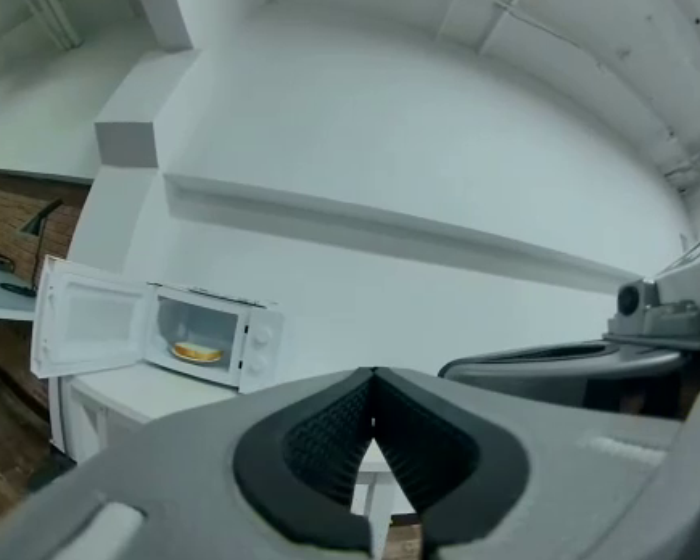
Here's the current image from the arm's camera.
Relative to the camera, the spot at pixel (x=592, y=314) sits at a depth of 117.5 centimeters.
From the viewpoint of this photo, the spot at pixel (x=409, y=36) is 118.6 centimeters away.
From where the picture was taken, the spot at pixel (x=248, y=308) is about 69.4 centimeters away.
